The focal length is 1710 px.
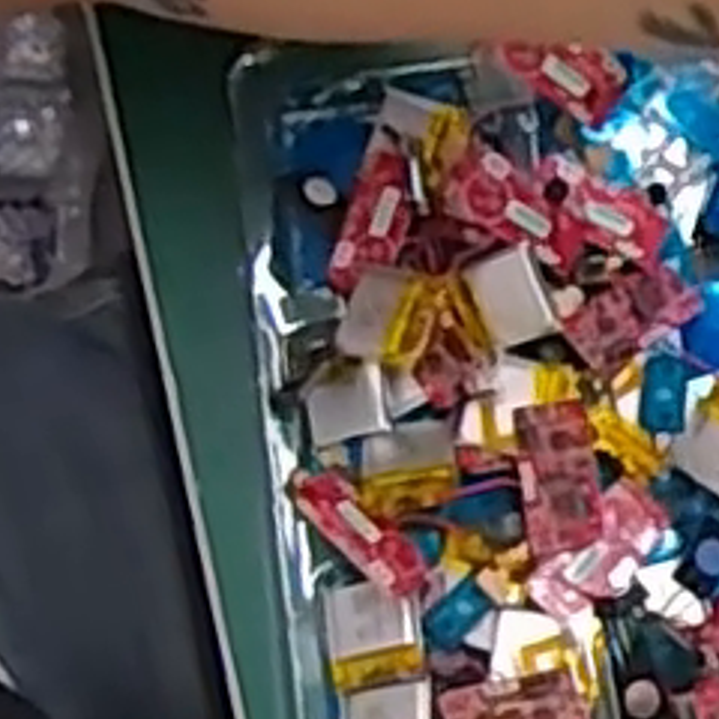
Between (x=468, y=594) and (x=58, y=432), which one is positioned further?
(x=58, y=432)

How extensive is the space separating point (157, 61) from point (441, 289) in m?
0.081

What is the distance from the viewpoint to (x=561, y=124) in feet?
1.136

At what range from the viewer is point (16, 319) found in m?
0.564

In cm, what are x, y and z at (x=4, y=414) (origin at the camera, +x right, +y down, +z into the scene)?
(-10.9, 1.7, 53.4)

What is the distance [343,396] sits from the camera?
34.1 centimetres

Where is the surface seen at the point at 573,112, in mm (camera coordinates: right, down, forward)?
(43, -49, 343)

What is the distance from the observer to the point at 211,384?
0.353 meters

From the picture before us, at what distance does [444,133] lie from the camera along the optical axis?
0.346m

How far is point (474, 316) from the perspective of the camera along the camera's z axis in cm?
33.5

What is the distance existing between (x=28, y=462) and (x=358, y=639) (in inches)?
8.93

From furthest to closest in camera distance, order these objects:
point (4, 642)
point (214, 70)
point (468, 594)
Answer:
point (4, 642)
point (214, 70)
point (468, 594)

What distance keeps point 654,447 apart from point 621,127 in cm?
7.1

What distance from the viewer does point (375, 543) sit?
0.327 meters

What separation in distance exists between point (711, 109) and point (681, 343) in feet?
0.174

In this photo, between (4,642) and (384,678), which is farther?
(4,642)

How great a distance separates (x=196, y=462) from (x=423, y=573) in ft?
0.176

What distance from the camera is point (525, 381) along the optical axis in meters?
0.327

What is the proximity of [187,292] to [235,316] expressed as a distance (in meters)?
0.013

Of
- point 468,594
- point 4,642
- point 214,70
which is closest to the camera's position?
point 468,594

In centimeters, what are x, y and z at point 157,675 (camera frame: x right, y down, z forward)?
(-6.1, 9.5, 51.5)

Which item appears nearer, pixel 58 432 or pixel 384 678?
pixel 384 678

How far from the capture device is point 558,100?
0.343 m
